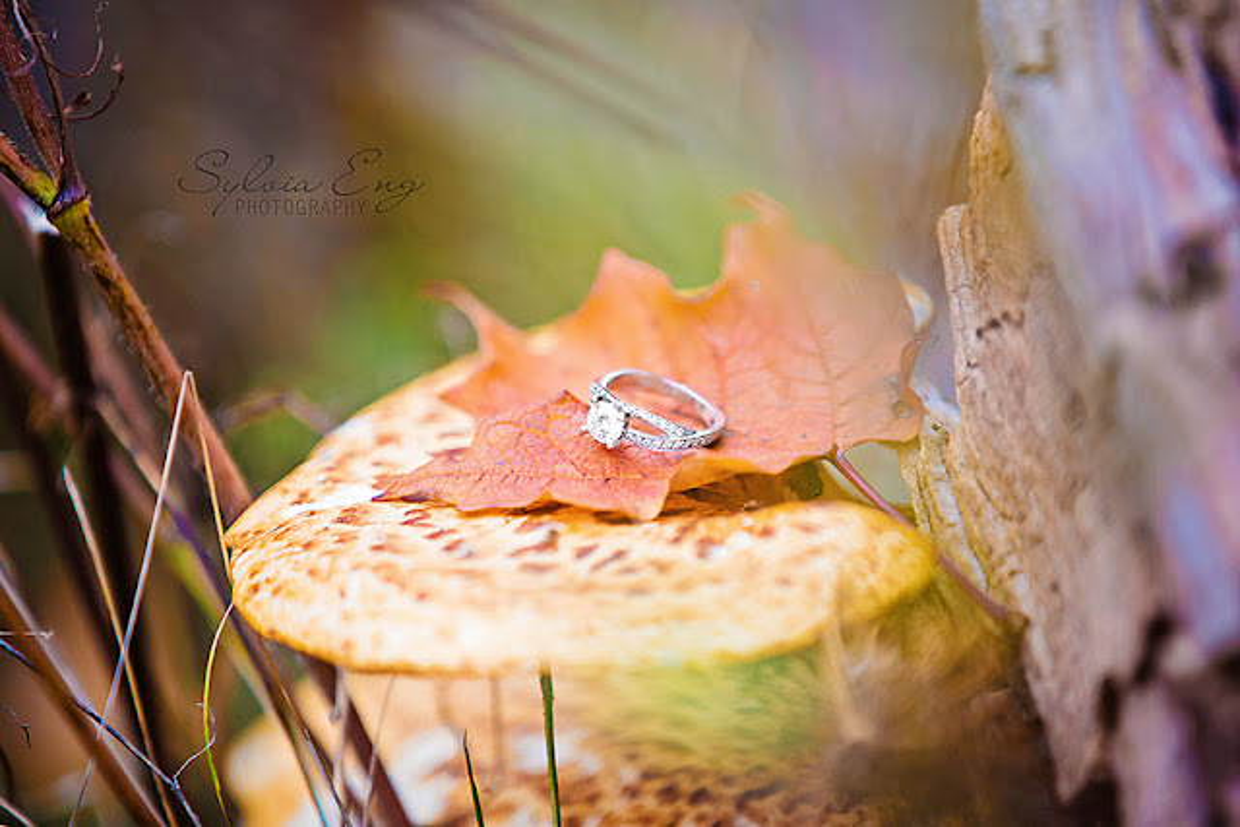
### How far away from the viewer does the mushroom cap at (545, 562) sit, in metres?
Estimated at 0.139 m.

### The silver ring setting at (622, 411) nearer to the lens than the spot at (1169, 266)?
nope

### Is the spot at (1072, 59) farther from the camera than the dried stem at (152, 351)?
nope

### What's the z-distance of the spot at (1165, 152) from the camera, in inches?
It's about 4.1 in away.

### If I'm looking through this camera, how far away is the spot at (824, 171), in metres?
The camera is 0.243 m from the spot at (824, 171).

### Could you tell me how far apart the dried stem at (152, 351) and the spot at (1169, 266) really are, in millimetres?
Roughly 150 mm in a straight line.

